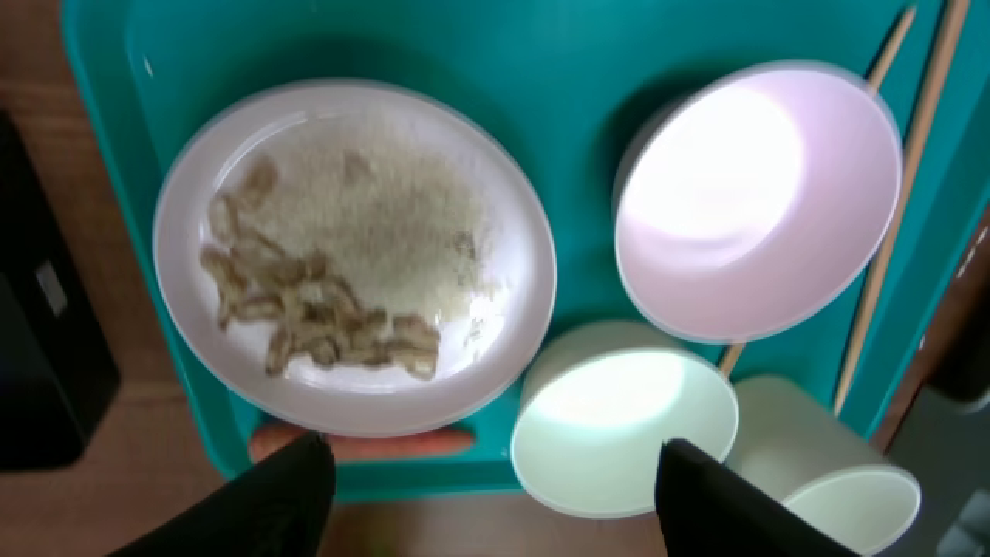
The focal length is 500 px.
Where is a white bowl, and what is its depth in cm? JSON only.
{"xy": [348, 401], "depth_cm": 28.2}
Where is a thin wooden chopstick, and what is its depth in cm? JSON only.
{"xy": [925, 118], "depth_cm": 23.6}
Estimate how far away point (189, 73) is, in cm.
21.0
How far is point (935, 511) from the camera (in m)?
0.319
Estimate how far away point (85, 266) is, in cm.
24.9
